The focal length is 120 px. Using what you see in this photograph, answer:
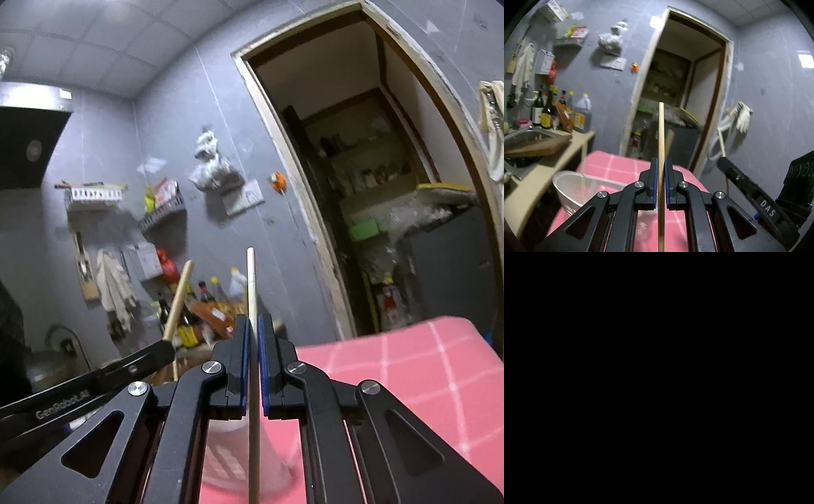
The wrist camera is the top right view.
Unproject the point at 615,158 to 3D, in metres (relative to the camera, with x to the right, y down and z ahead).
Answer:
(-0.193, 0.121, 0.483)

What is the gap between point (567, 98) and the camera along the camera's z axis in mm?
647

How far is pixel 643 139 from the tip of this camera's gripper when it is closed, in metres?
1.779

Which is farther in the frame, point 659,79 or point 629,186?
point 659,79

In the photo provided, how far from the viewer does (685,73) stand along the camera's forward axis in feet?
6.640

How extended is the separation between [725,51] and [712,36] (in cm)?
20.5

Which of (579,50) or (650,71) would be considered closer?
(579,50)

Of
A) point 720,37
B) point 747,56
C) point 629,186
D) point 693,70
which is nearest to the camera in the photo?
point 629,186

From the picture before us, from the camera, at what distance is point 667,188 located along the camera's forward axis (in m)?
0.078

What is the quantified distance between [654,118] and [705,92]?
2.573 ft

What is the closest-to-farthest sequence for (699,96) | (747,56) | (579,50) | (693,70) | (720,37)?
(579,50) < (747,56) < (720,37) < (699,96) < (693,70)

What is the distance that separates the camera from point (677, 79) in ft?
6.852

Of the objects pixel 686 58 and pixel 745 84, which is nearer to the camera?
pixel 745 84

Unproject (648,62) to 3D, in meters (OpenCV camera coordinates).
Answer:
(-0.085, -0.489, 0.747)

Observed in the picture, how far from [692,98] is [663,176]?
188.4 centimetres

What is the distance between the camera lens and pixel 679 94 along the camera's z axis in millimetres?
2118

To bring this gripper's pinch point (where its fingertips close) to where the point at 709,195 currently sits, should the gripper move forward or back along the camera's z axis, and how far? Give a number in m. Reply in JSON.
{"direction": "back", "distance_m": 0.061}

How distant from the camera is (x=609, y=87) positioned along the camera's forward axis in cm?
71.6

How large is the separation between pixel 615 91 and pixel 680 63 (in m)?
1.784

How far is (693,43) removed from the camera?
1.476 metres

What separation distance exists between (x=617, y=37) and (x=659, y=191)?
0.868 metres

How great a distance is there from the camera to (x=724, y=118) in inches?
37.26

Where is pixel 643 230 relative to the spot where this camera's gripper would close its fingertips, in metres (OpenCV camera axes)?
(-0.031, 0.157, 0.036)

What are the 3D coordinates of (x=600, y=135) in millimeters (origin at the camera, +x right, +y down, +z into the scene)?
(-426, 34, 778)

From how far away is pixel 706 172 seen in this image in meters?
1.058

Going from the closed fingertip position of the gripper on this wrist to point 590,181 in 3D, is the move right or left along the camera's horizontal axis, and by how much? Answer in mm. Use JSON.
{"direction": "left", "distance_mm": 127}

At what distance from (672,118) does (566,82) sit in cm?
114.8
